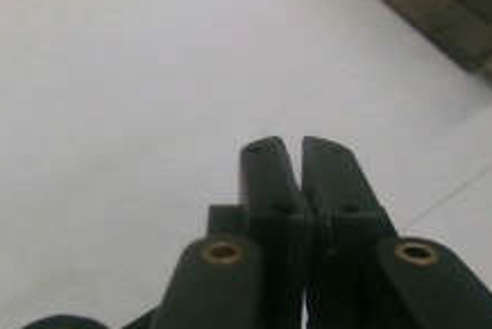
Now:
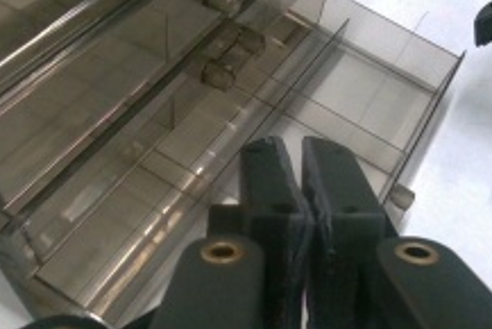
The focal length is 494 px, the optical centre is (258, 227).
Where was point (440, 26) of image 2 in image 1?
out of view
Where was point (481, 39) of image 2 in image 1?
out of view
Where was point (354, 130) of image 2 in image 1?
out of view
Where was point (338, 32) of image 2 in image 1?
out of view
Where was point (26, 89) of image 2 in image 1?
out of view
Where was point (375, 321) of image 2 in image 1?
on the gripper
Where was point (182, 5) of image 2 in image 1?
out of view
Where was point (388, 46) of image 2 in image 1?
out of view
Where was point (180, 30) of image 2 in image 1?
out of view
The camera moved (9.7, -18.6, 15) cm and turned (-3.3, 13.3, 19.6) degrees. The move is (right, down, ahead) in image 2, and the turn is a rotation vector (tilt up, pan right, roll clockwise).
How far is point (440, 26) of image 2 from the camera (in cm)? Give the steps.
Match in image 1: out of view, so can't triangulate
Estimated depth ≈ 32.4 cm
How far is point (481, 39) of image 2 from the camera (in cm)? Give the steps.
Match in image 1: out of view, so can't triangulate
Estimated depth ≈ 25.9 cm
